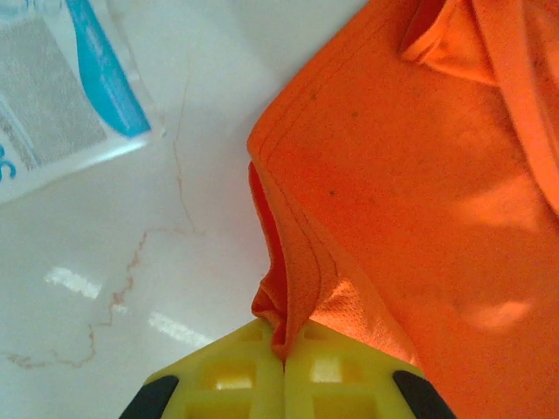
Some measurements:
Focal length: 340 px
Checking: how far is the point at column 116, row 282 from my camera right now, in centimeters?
18.2
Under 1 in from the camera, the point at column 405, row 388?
Nope.
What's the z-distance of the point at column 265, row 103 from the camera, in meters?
0.180
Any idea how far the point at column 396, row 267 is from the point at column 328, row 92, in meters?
0.116
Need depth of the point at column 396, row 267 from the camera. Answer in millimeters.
217
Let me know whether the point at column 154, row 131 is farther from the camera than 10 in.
Nope.
